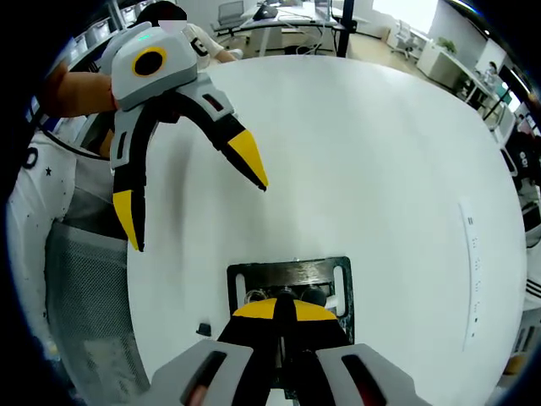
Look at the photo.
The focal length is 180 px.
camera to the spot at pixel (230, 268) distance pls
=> 0.190 m
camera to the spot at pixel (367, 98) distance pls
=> 0.276 m
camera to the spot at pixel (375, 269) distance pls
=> 0.184 m
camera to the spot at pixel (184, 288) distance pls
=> 0.188 m
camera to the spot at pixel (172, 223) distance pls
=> 0.215 m
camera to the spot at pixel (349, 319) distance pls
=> 0.165 m
